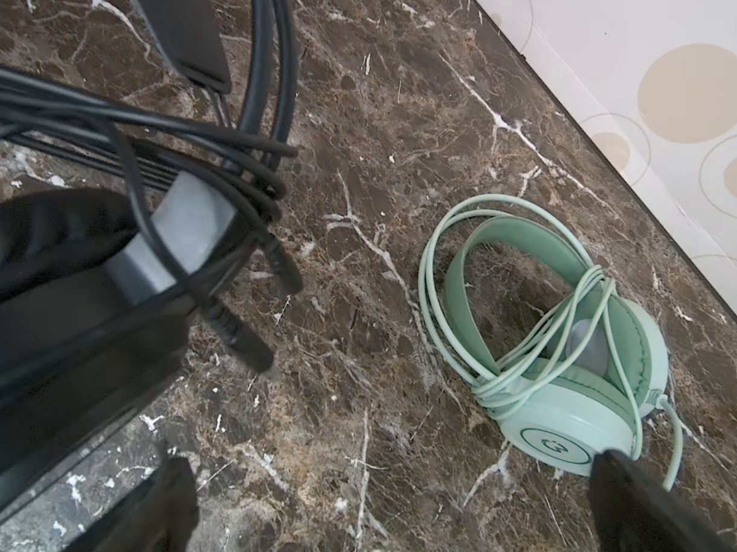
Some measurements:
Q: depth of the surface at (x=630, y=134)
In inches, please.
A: roughly 18.8 inches
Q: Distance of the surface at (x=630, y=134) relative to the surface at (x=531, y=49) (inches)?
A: roughly 6.4 inches
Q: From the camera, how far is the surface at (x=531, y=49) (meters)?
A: roughly 0.501 meters
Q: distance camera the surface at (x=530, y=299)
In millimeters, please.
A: roughly 399 millimeters
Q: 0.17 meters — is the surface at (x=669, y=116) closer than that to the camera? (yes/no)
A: no
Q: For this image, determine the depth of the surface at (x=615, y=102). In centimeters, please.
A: roughly 46.8 centimeters
